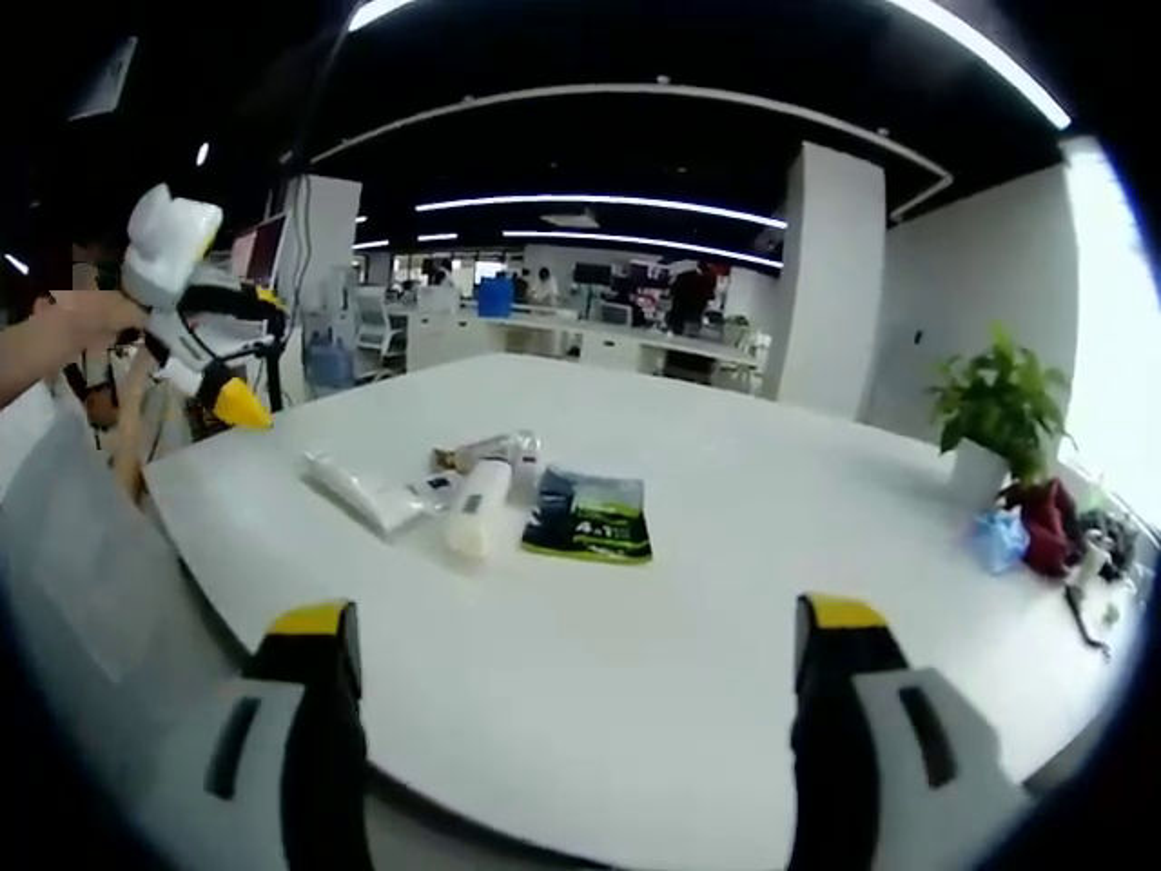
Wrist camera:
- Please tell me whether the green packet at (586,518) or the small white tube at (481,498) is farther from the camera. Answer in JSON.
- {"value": "green packet"}
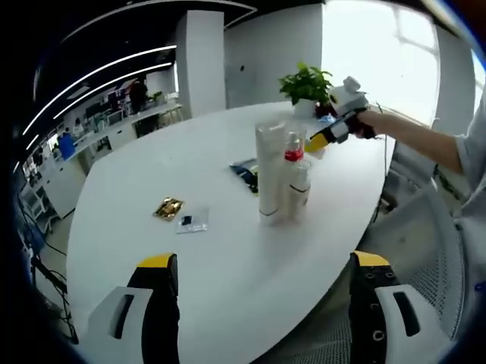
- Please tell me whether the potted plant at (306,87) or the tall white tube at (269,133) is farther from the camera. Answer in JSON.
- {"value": "potted plant"}
